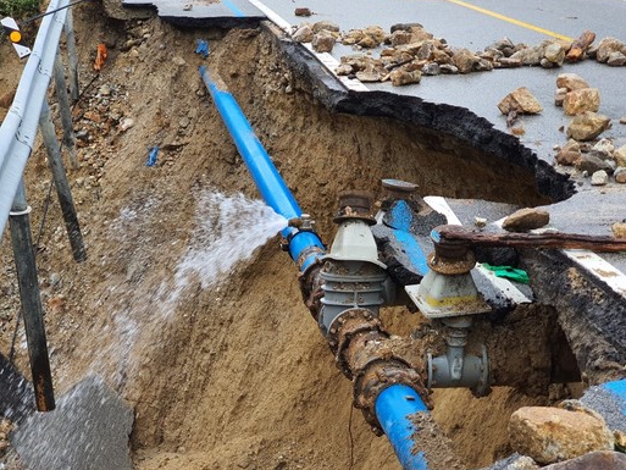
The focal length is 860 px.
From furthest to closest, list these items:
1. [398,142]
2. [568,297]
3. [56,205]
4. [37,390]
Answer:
[56,205]
[398,142]
[37,390]
[568,297]

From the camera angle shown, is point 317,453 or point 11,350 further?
point 11,350

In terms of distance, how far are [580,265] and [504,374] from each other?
1.81ft

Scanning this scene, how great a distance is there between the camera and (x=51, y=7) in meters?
5.48

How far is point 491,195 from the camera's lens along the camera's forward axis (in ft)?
18.5

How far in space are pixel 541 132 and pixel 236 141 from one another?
7.63ft

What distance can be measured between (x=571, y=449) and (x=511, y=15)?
721cm

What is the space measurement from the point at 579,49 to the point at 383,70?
1.64 m

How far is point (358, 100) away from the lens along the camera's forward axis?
225 inches

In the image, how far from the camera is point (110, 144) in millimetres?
8031

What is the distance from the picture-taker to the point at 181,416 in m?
5.92

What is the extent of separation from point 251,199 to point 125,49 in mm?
2681

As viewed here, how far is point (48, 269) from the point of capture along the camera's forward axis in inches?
291

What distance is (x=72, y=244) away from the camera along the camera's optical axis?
6908mm

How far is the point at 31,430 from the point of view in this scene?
20.1ft

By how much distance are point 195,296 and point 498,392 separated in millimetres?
2625

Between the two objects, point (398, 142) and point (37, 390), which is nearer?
point (37, 390)

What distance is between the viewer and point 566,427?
2281 mm

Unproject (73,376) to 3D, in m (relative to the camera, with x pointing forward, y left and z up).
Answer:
(6.25, 1.74, -1.03)

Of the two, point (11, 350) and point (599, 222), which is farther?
point (11, 350)

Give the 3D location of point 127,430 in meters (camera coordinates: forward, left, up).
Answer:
(5.78, 1.25, -1.32)

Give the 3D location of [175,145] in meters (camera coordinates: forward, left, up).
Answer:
(7.53, 1.21, 0.78)

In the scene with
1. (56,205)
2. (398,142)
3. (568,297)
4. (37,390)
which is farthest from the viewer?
(56,205)
